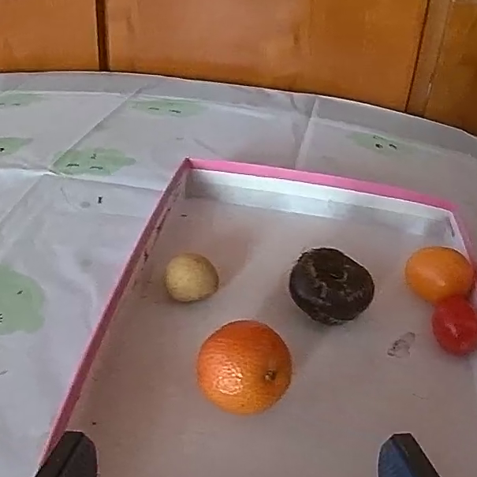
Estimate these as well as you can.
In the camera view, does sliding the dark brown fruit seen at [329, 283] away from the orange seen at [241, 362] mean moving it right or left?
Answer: right
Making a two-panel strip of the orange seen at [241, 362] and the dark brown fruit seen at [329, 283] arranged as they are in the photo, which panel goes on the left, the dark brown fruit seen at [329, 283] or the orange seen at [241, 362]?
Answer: the orange
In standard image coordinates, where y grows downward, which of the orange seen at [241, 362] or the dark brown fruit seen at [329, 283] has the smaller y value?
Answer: the dark brown fruit
